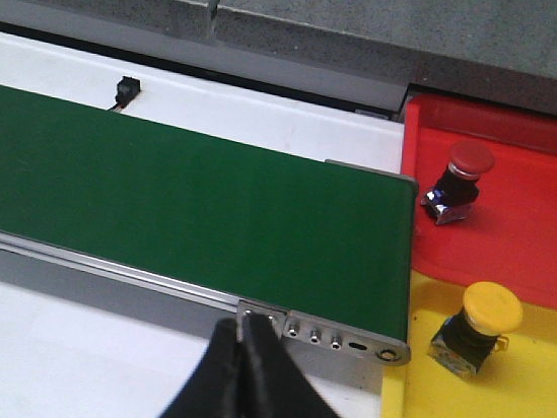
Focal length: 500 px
**Question:** For someone standing across from the camera and looking straight back at it, is the green conveyor belt at (264, 225) to the left or right of the yellow button at (493, 307)?
**Answer:** right

**Question:** If someone pokes the right side of the green conveyor belt at (264, 225) from the camera's perspective, does it slide closer or farther with respect to the yellow button at (493, 307)?
**Answer:** farther

**Question:** To drag the red tray at (509, 244) toward the middle of the image, which side of it do you hold, right or left?
**Answer:** left

